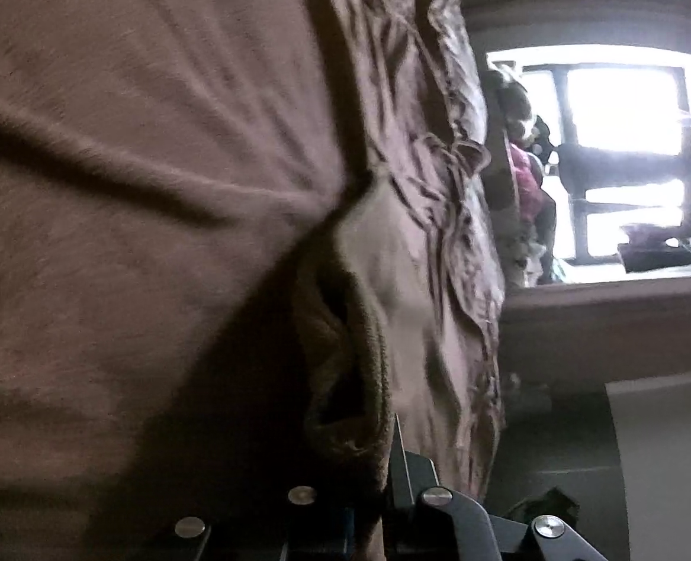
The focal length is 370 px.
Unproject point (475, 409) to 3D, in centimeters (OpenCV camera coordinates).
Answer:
(30.9, 30.2, 78.9)

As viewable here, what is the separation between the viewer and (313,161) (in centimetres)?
23.9

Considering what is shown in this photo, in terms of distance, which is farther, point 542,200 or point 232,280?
point 542,200

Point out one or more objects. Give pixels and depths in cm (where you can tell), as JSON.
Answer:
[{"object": "bright window", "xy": [624, 110]}, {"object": "brown fleece garment", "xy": [84, 250], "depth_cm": 9.0}]

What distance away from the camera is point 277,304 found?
18.2 centimetres

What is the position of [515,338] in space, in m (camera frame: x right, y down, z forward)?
(0.925, 0.297, 1.815)

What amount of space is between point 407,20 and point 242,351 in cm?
73.1

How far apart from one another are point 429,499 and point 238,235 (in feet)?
0.44

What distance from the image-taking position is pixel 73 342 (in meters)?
0.08

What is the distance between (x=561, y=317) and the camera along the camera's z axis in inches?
66.30

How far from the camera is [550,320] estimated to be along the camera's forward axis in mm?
1712

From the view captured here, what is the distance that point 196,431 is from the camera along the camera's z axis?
122mm

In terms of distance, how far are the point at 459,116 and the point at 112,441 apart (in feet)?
3.25

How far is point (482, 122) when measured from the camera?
109.9 centimetres

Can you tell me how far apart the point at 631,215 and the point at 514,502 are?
1.93 meters

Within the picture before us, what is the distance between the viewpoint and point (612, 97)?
1563 mm

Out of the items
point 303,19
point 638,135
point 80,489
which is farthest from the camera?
point 638,135

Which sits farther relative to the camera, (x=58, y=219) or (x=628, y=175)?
(x=628, y=175)
